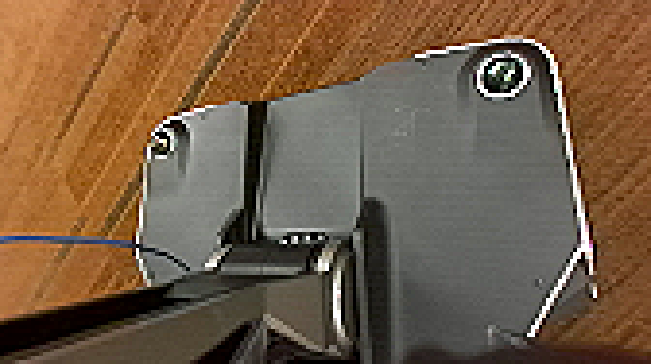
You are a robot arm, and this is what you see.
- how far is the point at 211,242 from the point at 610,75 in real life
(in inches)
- My estimate is 27.6 inches.
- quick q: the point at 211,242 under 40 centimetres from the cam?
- No
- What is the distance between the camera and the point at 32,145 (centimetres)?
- Close to 122.5 centimetres.
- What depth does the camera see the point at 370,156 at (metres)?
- It's about 0.439 metres away.
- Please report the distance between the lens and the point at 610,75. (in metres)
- Depth: 0.578 metres.
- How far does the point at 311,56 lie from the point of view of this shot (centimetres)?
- Maybe 79.6 centimetres.
